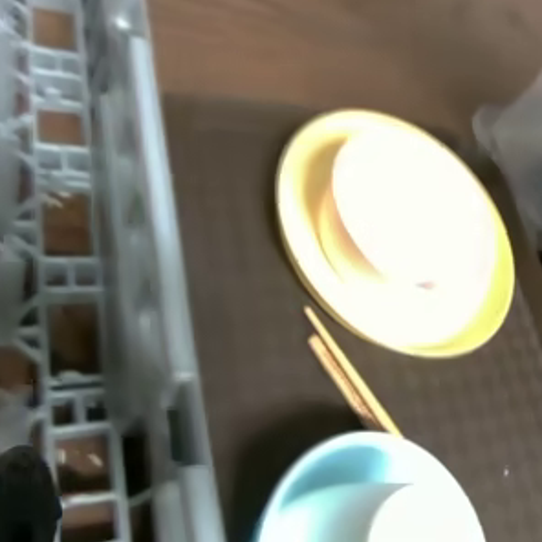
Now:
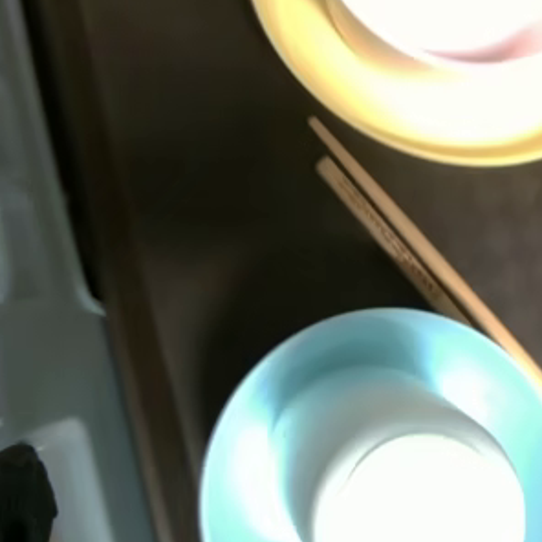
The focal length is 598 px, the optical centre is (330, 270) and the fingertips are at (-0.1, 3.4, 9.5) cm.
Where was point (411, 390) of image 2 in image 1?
[397, 484]
